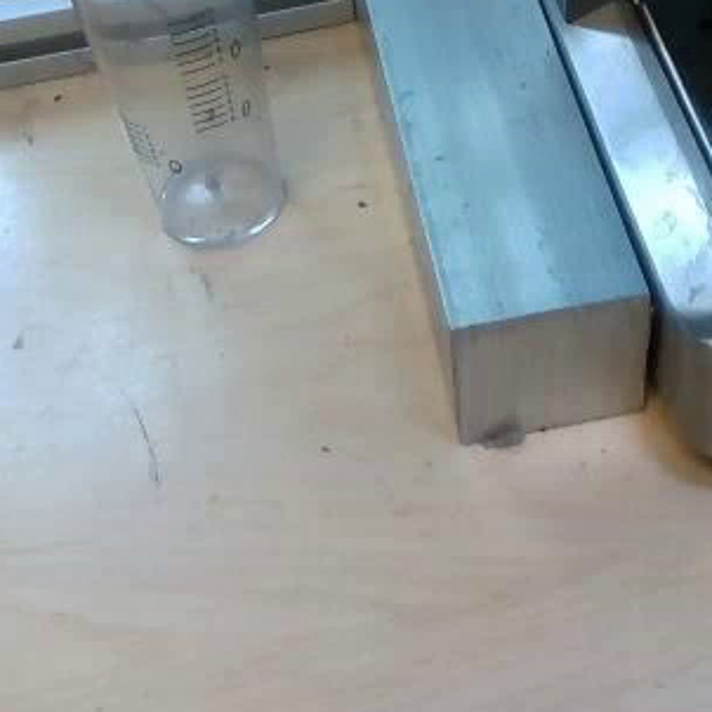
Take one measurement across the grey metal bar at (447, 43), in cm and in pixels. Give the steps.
True span ~ 5.2 cm
Endpoints: (376, 60), (546, 20)
Span in pixels = sqrt((546 - 376)**2 + (60 - 20)**2) = 175 px
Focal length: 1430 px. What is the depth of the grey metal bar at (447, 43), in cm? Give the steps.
Depth = focal length * true span / span in pixels = 1430 * 5.2 / 175 = 42.5 cm
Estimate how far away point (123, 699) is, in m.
0.353
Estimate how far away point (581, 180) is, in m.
0.379
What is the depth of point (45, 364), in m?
0.423
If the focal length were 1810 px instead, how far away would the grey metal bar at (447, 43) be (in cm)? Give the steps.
Depth = focal length * true span / span in pixels = 1810 * 5.2 / 175 = 53.8 cm
